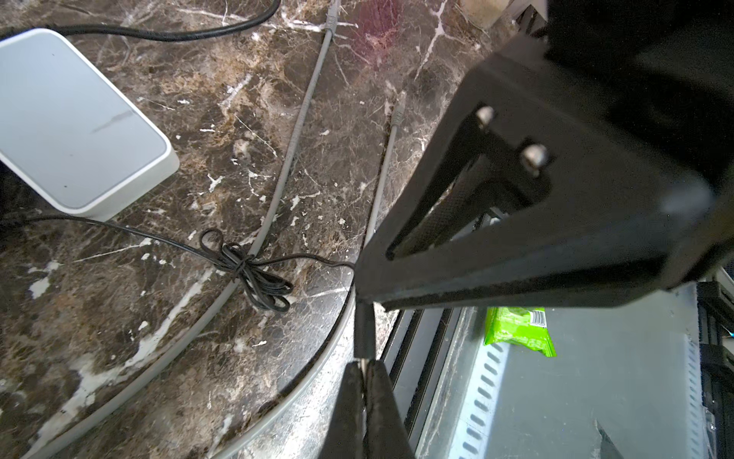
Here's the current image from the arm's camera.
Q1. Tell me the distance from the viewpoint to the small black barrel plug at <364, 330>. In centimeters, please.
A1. ~8.9 centimetres.

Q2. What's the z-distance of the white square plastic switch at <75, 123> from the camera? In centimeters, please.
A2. ~16.1 centimetres.

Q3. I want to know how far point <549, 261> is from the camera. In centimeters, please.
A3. ~6.0 centimetres.

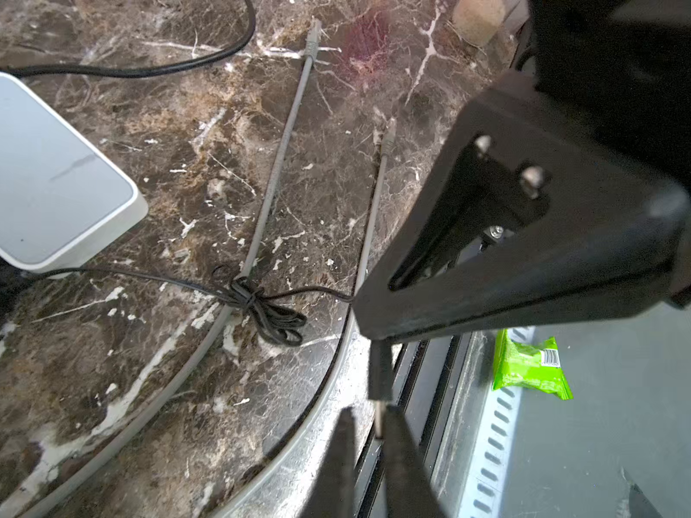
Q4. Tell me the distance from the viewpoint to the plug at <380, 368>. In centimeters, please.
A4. ~8.9 centimetres.

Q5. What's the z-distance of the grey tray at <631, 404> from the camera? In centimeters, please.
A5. ~30.1 centimetres.

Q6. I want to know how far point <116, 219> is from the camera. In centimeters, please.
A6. ~19.1 centimetres.

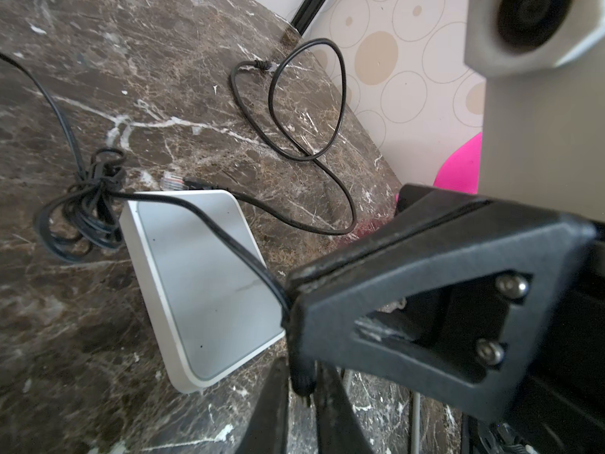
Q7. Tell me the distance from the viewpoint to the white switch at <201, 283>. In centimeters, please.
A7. ~14.0 centimetres.

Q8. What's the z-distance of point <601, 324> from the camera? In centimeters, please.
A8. ~7.1 centimetres.

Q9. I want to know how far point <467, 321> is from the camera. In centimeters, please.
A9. ~8.5 centimetres.

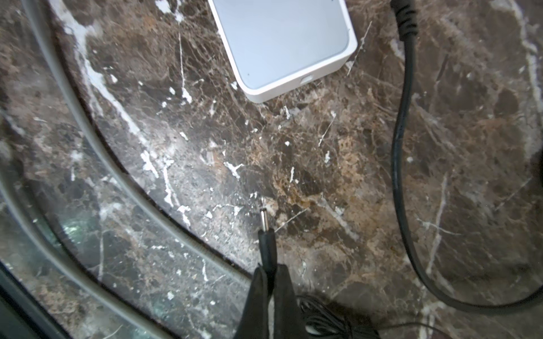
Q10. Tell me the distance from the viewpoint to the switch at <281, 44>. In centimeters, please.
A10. ~11.0 centimetres.

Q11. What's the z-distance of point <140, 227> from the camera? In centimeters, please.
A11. ~14.2 centimetres.

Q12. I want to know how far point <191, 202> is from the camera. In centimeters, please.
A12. ~13.9 centimetres.

